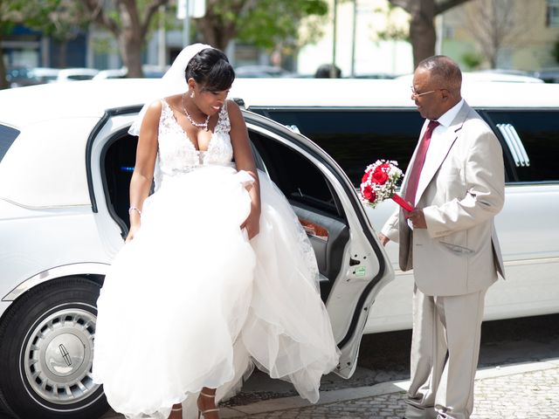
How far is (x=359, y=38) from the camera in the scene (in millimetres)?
50750

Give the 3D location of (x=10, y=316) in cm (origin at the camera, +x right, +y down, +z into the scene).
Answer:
(-129, 52, 442)

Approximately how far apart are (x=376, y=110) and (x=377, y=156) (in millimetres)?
306

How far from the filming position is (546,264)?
19.3ft

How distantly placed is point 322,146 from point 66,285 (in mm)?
1792

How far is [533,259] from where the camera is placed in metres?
5.83

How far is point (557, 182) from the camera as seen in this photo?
6051 millimetres

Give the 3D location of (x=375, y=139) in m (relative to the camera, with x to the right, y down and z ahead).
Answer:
(0.59, -0.43, 5.63)

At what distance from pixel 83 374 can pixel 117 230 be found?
0.75 m

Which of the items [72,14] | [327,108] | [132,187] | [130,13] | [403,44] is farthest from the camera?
[403,44]

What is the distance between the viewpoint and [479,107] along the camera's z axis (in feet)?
19.4

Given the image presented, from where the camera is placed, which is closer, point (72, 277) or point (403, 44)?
point (72, 277)

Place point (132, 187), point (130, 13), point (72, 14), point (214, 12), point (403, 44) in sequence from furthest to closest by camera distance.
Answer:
point (403, 44) → point (72, 14) → point (214, 12) → point (130, 13) → point (132, 187)

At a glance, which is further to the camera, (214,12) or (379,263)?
(214,12)

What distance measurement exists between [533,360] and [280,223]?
277 cm

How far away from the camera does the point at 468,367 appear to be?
4379 mm

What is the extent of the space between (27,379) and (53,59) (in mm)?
51023

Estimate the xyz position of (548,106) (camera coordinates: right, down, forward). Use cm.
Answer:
(182, -70, 622)

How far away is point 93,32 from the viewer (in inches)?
2126

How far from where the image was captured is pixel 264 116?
16.2 ft

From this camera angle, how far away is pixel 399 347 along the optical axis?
6500mm

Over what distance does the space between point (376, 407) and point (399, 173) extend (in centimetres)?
149

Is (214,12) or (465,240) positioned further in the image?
(214,12)
